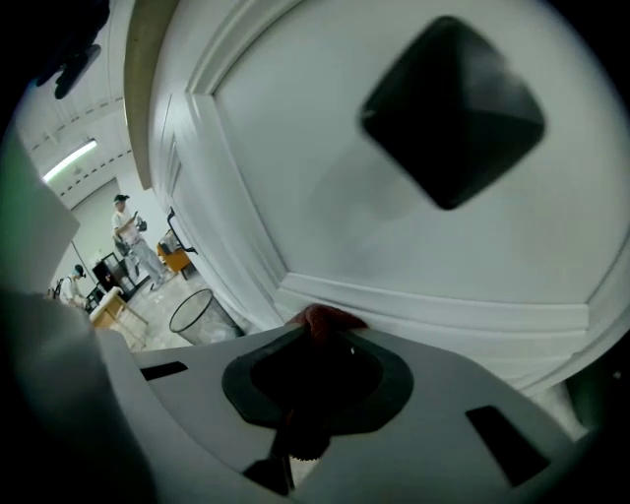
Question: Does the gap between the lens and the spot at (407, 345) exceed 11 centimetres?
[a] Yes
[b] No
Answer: [b]

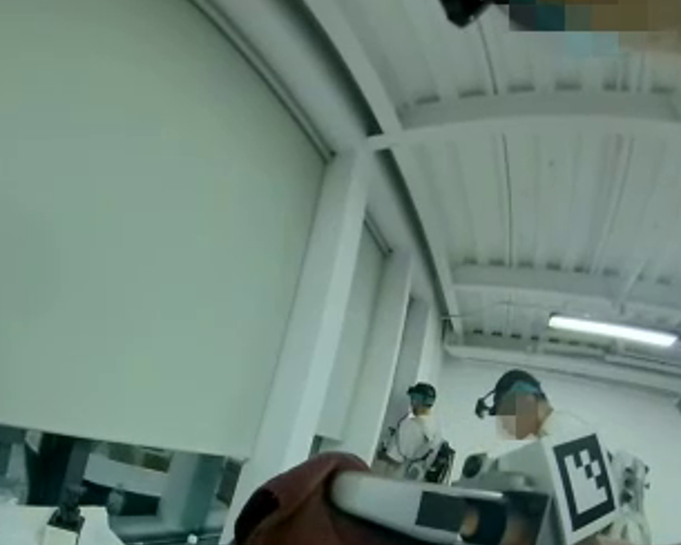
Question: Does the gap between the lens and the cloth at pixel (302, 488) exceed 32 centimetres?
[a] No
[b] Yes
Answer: [a]

